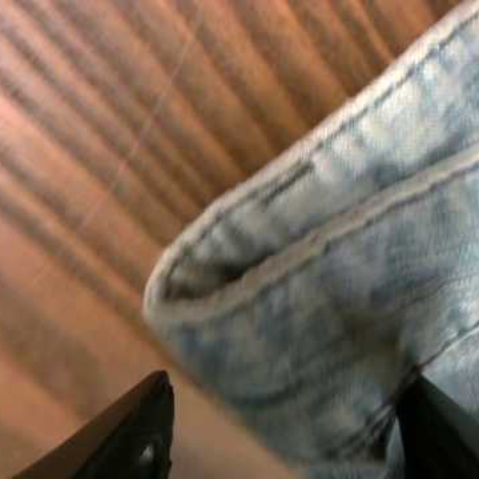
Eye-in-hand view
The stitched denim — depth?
About 8.8 cm

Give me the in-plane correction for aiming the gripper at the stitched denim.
Right by 3.1 cm and up by 3.2 cm

